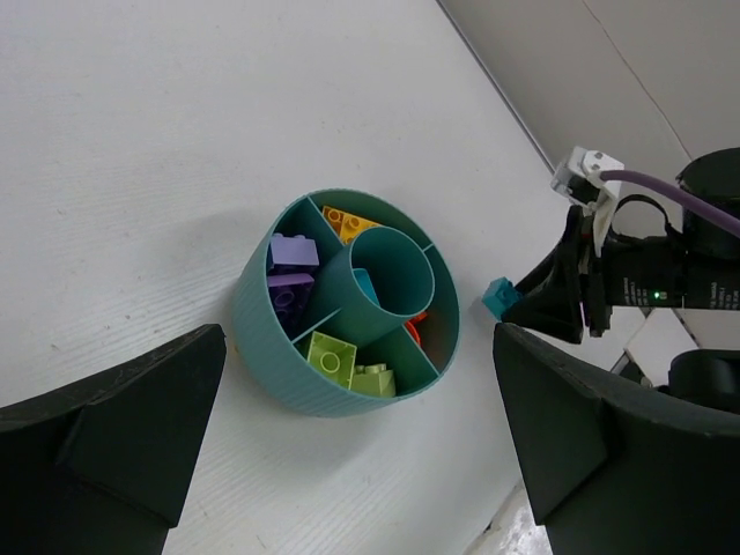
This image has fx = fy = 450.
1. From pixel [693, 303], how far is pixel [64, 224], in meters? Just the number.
0.459
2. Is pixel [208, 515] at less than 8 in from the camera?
no
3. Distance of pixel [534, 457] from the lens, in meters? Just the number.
0.114
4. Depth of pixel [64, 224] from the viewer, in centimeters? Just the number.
29.9
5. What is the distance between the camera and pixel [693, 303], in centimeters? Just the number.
34.6
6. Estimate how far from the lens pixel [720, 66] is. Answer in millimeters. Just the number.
593
